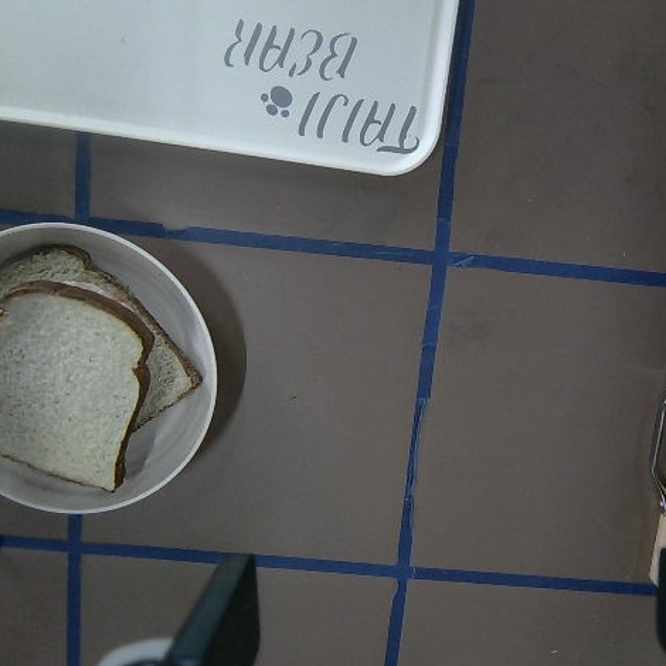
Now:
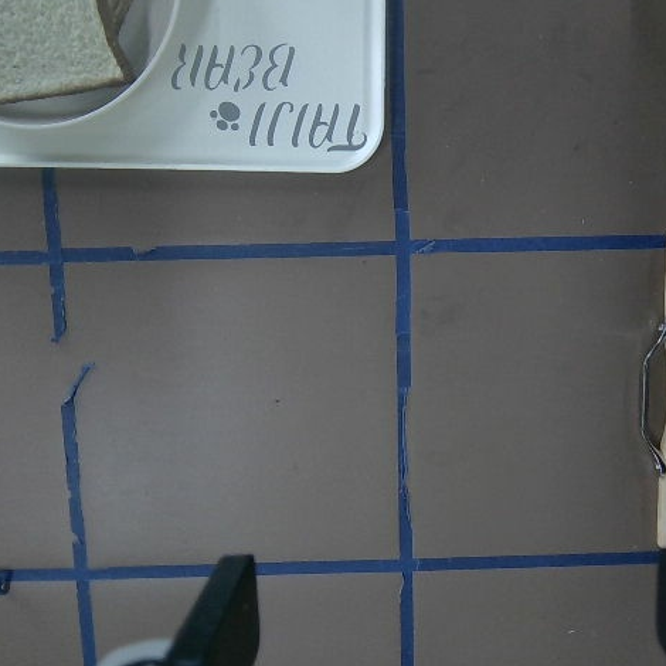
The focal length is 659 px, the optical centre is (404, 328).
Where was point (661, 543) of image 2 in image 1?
[653, 575]
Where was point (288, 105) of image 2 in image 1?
[343, 98]
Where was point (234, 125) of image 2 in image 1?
[284, 111]
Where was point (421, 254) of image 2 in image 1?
[458, 267]
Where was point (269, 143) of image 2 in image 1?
[319, 135]
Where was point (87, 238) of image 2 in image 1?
[117, 209]
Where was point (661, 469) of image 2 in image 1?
[665, 507]
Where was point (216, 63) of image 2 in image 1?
[273, 44]
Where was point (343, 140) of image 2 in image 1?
[395, 142]
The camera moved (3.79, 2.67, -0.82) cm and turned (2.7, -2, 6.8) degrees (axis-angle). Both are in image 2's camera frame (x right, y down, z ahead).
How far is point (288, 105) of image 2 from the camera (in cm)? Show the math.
Match in image 1: (343, 98)
Lens distortion: small
With the camera's turn undone = (343, 98) rotated by (-2.7, 2, -6.8) degrees = (342, 140)
Parallax in x = 342 − 288 = 54 px
Pixels from centre = 342 − 404 = -62 px
Depth = (focal length × move right − pixels from centre × move ahead) ÷ parallax = (659 × 3.79 − (-62) × (-0.82)) ÷ 54 = (2497.61 − 50.84) ÷ 54 = 2446.77 ÷ 54 = 45.3 cm
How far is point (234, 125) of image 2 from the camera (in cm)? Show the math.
Match in image 1: (284, 111)
Lens distortion: small
With the camera's turn undone = (284, 111) rotated by (-2.7, 2, -6.8) degrees = (287, 160)
Parallax in x = 287 − 234 = 53 px
Pixels from centre = 287 − 404 = -117 px
Depth = (focal length × move right − pixels from centre × move ahead) ÷ parallax = (659 × 3.79 − (-117) × (-0.82)) ÷ 53 = (2497.61 − 95.94) ÷ 53 = 2401.67 ÷ 53 = 45.3 cm
